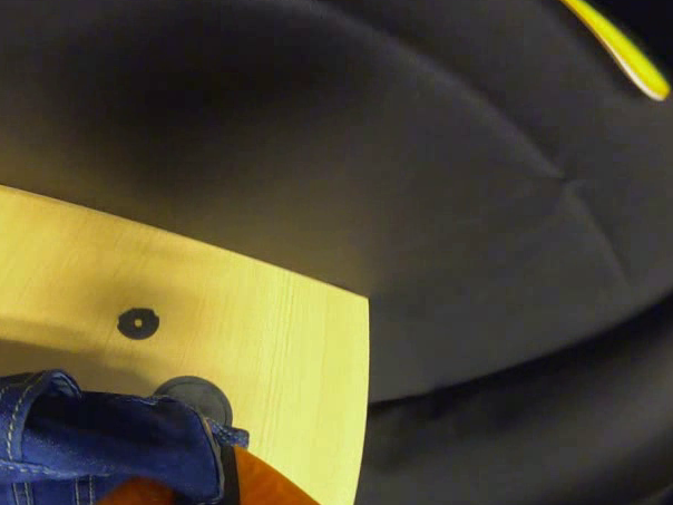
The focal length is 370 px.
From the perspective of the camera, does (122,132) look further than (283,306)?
No

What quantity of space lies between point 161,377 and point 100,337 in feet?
0.181

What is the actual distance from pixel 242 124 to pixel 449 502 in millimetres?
571

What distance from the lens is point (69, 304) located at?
0.199m

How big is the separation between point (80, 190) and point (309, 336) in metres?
0.239

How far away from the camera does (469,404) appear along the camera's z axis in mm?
426

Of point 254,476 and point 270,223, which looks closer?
point 254,476

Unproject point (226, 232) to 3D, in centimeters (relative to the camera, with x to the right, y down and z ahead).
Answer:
(-8.7, -1.9, 27.6)

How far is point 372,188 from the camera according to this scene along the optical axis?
0.708 feet

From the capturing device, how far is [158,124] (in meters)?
0.176

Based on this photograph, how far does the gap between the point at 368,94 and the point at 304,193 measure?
90mm

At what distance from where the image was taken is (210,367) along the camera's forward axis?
235mm

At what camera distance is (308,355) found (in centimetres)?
28.9

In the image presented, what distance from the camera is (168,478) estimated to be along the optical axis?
0.086 meters

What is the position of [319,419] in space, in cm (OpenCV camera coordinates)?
(-0.6, 15.0, 26.1)

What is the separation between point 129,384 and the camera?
19.4cm

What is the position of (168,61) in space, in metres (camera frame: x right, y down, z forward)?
(-0.069, -0.110, 0.139)

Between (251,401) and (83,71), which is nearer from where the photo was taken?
(83,71)

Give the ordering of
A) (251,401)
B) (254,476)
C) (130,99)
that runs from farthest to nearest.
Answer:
1. (251,401)
2. (130,99)
3. (254,476)

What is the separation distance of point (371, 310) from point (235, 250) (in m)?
0.157

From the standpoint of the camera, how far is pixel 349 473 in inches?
9.76

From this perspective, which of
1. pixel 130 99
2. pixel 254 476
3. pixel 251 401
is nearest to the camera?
pixel 254 476

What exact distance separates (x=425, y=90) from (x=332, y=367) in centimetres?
25.0
